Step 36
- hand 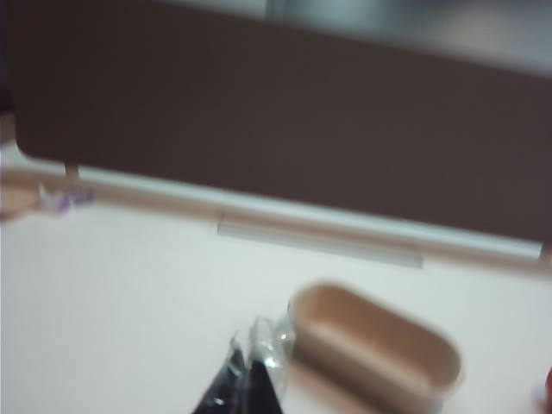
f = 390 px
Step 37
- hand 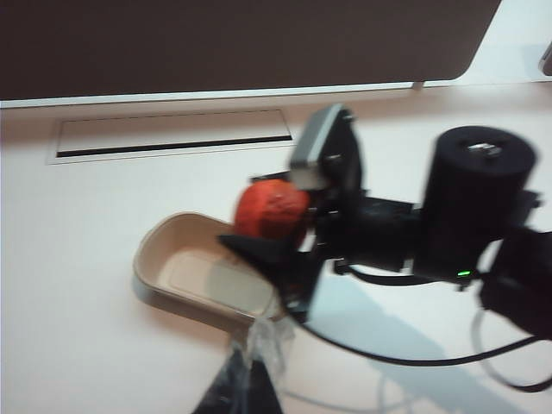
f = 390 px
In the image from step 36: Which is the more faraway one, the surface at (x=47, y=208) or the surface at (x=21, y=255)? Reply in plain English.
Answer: The surface at (x=47, y=208) lies farther out.
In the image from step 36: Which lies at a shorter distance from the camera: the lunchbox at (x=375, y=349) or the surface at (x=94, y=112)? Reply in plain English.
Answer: Closer: the lunchbox at (x=375, y=349)
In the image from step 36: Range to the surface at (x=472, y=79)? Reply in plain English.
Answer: It's roughly 68.3 centimeters from the lens.
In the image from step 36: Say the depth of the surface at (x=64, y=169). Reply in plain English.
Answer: It's roughly 82.5 centimeters from the lens.
